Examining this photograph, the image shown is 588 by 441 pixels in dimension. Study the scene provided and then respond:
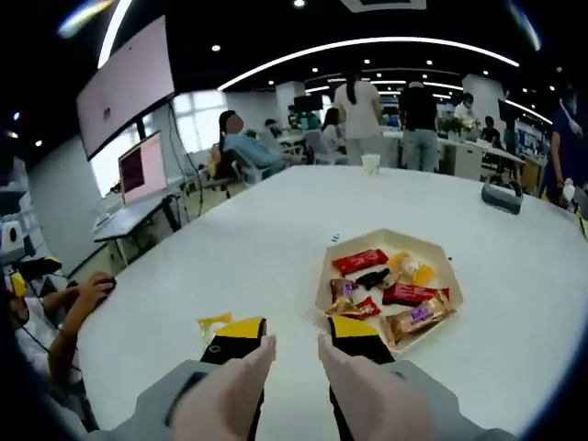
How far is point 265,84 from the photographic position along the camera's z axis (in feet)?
16.253

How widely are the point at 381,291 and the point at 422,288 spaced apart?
59 millimetres

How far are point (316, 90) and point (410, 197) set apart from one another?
6.637 m

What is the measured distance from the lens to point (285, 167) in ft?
5.908

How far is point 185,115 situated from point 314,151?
385.7 cm

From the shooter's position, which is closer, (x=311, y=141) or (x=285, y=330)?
(x=285, y=330)

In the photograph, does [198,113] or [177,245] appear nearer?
[177,245]

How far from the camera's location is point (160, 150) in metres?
0.522

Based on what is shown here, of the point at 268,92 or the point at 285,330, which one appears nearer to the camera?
the point at 285,330

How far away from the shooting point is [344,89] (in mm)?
1394

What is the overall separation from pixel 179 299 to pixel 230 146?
1579mm

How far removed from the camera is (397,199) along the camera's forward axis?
0.494 m

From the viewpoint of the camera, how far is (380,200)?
505 mm

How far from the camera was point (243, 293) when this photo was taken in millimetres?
292

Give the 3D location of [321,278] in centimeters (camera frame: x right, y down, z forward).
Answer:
(3.2, 6.9, 25.4)

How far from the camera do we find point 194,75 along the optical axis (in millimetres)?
2869

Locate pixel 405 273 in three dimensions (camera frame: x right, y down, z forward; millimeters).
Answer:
(154, 65, 242)

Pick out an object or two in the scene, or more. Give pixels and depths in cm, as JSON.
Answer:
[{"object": "white paper cup", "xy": [370, 164], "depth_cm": 67.2}]
